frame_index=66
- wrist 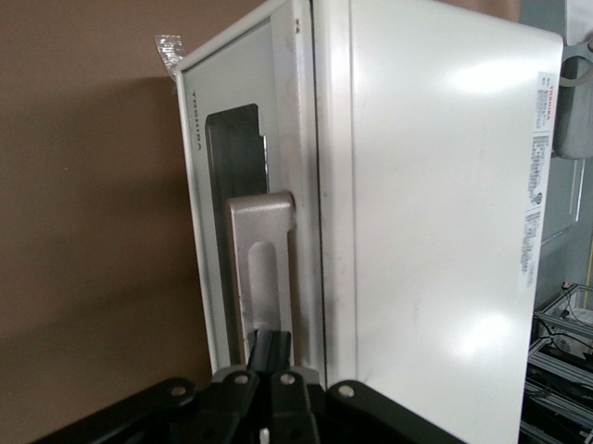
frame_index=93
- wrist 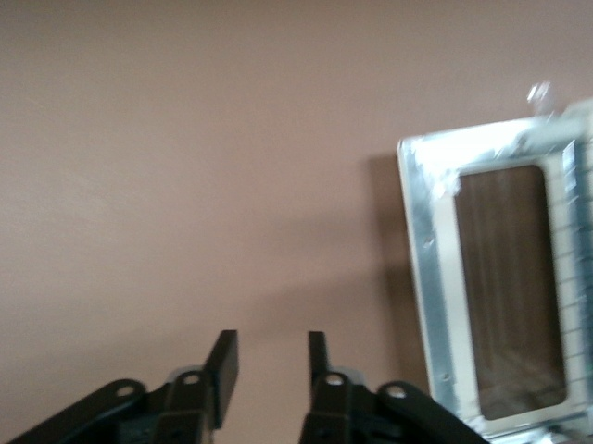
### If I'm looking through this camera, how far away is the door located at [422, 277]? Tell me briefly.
Maybe 321 mm.

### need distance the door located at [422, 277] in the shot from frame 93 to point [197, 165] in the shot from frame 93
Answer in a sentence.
I get 218 mm.

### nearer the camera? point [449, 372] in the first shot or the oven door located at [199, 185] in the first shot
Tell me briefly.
Point [449, 372] in the first shot.

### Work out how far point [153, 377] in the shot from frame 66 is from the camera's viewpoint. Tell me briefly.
324 mm.

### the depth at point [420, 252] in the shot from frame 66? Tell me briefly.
Somewhere near 177 mm.

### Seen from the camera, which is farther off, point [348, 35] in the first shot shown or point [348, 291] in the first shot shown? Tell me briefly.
Point [348, 291] in the first shot shown, by depth.

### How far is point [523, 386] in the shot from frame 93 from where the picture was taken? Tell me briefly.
Depth: 352 mm.

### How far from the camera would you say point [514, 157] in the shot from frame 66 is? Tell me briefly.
Looks like 218 mm.

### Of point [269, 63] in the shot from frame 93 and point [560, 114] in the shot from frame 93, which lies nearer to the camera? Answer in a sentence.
I'd say point [269, 63] in the shot from frame 93.

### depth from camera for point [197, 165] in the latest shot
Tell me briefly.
Close to 290 mm.

